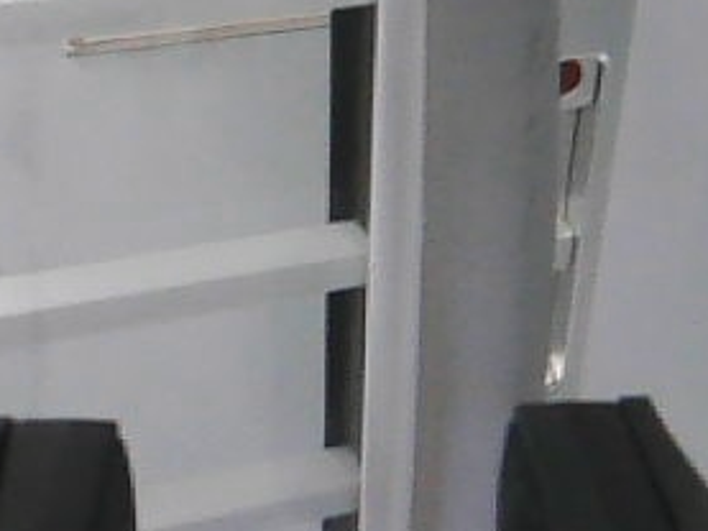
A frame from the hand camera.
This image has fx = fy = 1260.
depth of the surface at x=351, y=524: 344 mm
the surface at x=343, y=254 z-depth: 290 mm
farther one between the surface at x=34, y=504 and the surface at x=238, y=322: the surface at x=238, y=322
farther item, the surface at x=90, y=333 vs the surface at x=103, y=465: the surface at x=90, y=333
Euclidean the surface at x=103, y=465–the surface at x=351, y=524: 240 mm
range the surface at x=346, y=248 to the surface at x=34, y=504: 185 mm
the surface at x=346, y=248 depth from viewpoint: 287 mm
